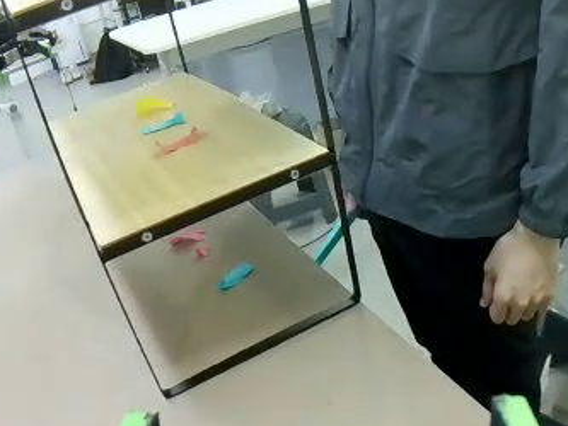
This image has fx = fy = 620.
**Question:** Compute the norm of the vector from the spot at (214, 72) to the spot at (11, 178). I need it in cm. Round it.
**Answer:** That's roughly 244 cm.

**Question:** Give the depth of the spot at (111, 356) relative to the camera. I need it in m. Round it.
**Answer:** Its depth is about 0.59 m.

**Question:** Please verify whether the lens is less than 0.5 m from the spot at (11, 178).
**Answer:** No

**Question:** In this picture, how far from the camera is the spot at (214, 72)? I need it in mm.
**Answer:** Somewhere near 3413 mm.

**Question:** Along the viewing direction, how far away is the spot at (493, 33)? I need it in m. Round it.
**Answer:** Close to 0.59 m.

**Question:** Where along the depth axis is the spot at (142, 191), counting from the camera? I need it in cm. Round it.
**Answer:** The spot at (142, 191) sits about 51 cm away.

